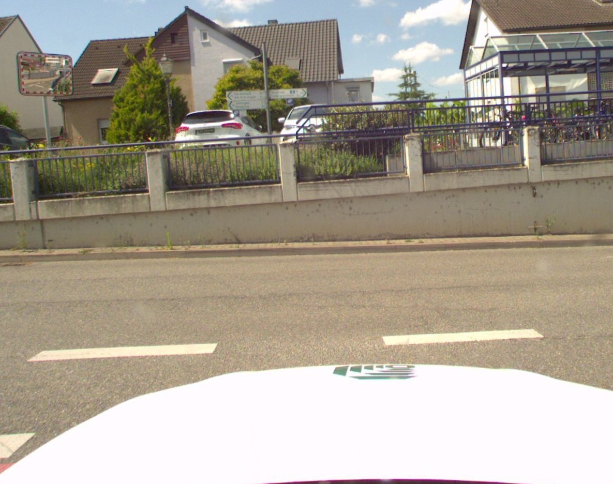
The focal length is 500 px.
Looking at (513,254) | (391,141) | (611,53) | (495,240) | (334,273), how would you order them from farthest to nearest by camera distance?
(611,53) > (391,141) > (495,240) > (513,254) > (334,273)

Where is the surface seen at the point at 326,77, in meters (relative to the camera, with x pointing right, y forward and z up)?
(1.22, 28.54, 9.55)

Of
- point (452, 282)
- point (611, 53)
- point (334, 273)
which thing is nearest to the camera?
point (452, 282)

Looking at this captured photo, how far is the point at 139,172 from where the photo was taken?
10.7 meters

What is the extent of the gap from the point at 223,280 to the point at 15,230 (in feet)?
17.4

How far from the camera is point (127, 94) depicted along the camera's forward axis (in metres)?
25.8

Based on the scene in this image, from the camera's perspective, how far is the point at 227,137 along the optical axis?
41.2 ft

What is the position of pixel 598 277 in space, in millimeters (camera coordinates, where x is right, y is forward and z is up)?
(4269, 6971, -521)

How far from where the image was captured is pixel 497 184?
10074 millimetres

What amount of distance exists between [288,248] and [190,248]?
6.09 feet

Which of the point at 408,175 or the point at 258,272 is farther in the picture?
the point at 408,175

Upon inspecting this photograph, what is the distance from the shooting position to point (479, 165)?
10.1 m

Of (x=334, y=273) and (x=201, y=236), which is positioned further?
(x=201, y=236)

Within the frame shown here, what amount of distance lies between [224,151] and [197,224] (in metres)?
2.33

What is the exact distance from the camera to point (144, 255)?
9.99 metres

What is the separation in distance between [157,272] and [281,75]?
18802 mm

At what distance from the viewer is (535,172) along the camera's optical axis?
1003 centimetres

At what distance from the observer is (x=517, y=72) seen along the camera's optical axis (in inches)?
558

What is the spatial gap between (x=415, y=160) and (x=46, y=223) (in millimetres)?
7335

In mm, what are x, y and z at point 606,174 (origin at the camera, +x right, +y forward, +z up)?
(6502, 10068, 1416)

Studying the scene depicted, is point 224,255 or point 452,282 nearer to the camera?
point 452,282

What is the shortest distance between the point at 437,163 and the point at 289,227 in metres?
3.40

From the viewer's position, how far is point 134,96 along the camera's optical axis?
25588 millimetres
